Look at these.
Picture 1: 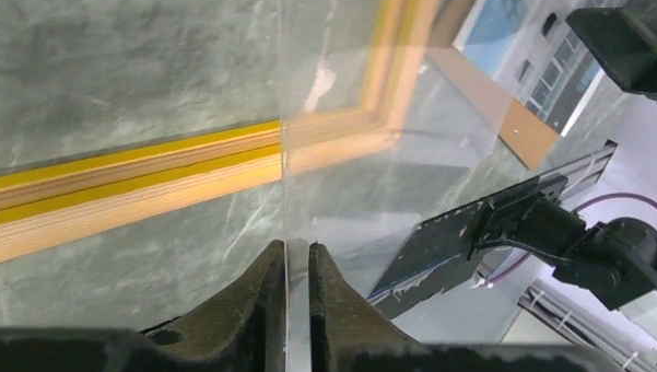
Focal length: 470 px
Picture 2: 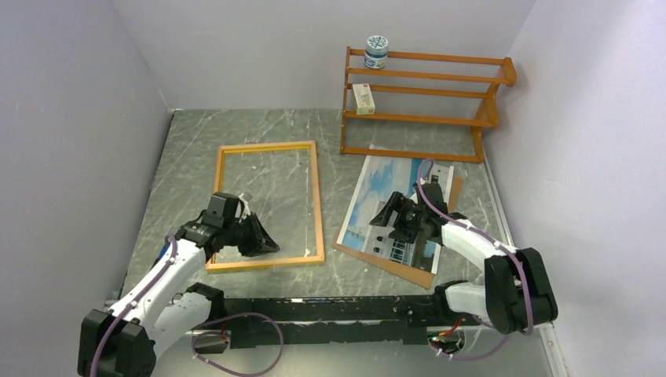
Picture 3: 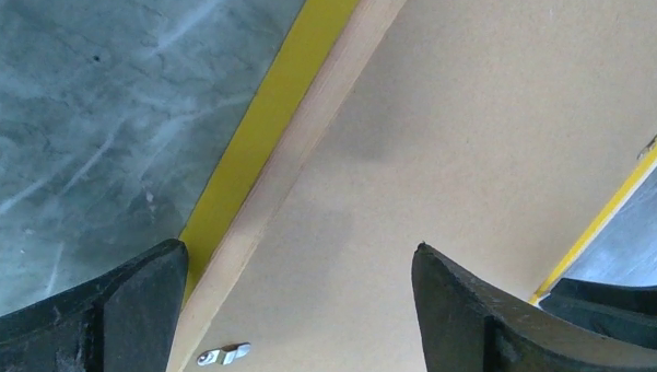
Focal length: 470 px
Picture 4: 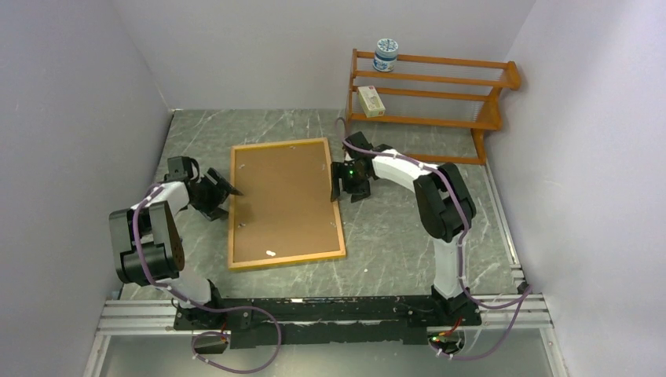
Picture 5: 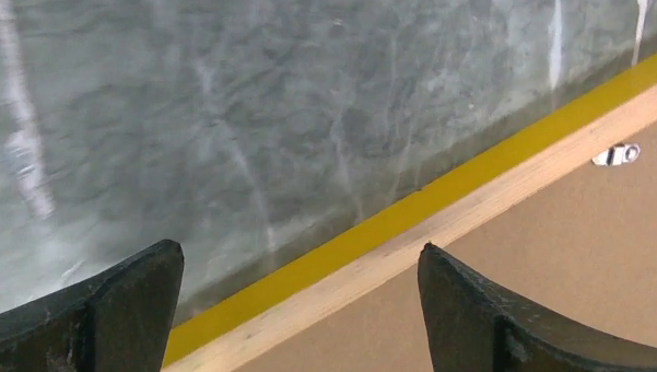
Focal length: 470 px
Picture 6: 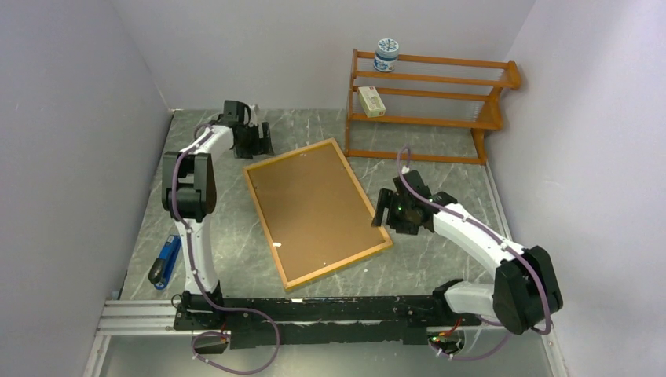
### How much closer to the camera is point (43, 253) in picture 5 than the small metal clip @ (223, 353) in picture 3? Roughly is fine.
5 cm

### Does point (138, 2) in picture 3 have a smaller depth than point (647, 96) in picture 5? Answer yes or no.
Yes

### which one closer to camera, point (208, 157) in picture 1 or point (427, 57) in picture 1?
Point (208, 157) in picture 1

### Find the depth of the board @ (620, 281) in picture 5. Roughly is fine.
23 cm

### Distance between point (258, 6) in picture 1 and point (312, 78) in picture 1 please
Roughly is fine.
5 cm

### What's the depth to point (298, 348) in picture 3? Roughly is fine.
23 cm

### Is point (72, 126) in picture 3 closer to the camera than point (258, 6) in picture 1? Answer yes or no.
Yes

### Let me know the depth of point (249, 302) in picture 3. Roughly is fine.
19 cm

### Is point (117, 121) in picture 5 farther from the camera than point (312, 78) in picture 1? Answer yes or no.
No

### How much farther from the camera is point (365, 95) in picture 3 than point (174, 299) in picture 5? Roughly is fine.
2 cm

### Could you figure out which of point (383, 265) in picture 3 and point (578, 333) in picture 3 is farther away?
Point (383, 265) in picture 3

